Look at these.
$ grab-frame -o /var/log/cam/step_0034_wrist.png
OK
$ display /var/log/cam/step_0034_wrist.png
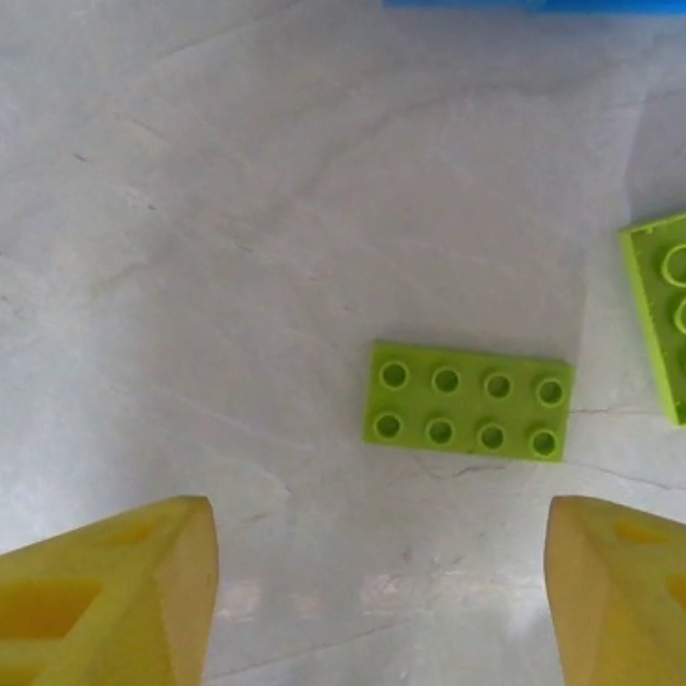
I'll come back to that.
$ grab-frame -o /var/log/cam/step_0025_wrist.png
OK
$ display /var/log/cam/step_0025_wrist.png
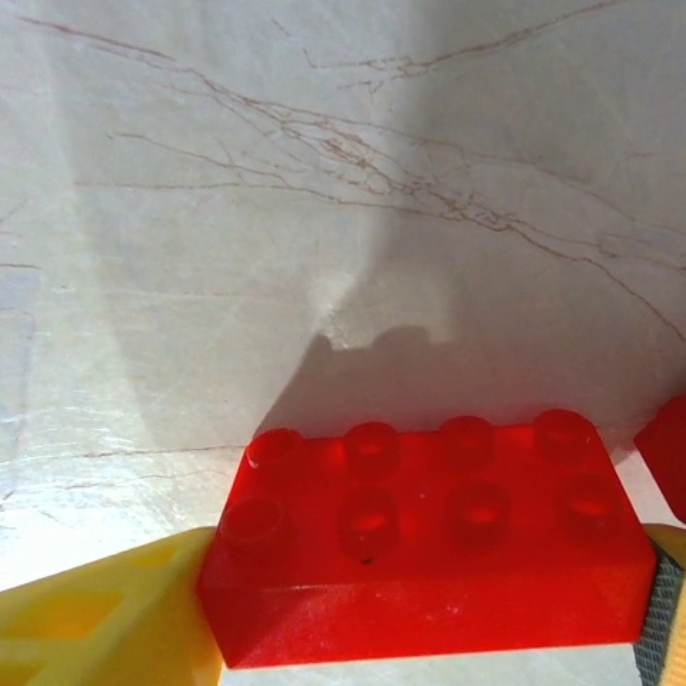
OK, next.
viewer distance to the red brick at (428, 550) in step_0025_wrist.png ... 8.0 centimeters
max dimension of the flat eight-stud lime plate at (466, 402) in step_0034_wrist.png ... 6.3 centimeters
